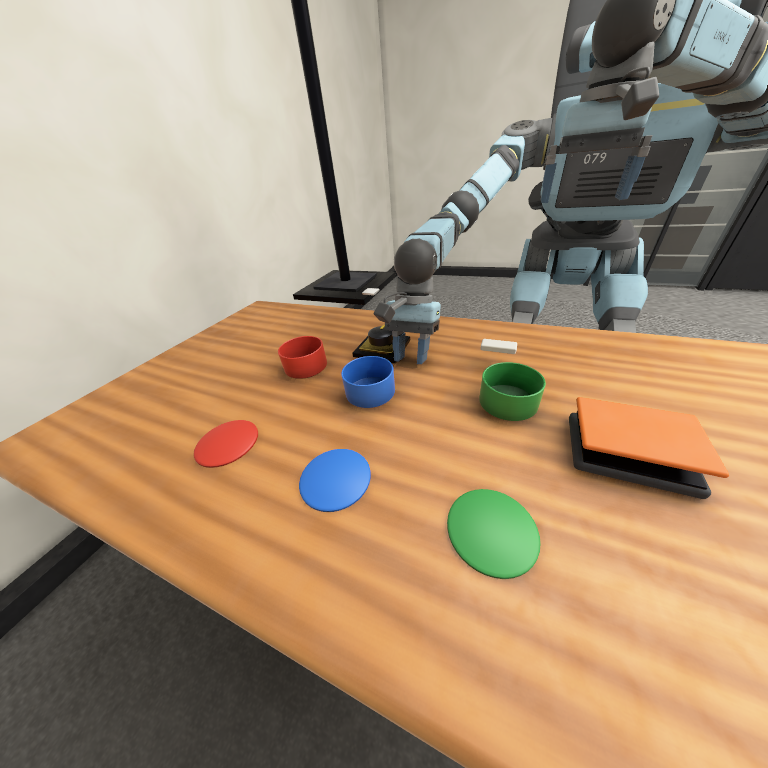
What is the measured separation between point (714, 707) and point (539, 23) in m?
3.475

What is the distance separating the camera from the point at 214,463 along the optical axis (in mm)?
424

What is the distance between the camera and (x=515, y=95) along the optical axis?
232.1 cm

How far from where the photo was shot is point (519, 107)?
2.352 m

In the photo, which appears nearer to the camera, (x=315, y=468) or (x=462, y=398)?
(x=315, y=468)

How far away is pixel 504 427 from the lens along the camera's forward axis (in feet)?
1.428

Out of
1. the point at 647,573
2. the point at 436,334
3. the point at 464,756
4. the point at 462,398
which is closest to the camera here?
the point at 464,756

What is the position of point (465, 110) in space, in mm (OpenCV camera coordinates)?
(696, -2336, 2484)

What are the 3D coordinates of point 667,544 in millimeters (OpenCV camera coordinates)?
(286, 162, 293)

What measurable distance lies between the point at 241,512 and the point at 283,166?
203.3cm

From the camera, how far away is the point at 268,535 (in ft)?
1.106

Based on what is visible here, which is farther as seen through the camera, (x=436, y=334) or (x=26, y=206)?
(x=26, y=206)

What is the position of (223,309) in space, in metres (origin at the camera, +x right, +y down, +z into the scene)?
(-0.839, -0.390, 1.521)

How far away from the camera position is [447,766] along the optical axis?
643 millimetres

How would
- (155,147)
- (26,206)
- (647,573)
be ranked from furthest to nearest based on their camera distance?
(155,147), (26,206), (647,573)

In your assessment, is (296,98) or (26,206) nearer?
(26,206)

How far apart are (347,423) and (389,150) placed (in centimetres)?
336.1

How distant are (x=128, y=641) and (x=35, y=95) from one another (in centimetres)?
163.4

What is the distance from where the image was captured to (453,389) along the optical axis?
0.516 m

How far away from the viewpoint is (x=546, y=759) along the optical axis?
197 mm

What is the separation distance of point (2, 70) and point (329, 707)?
6.211 ft

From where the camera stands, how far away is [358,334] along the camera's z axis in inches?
28.24

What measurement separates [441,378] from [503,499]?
0.253 m
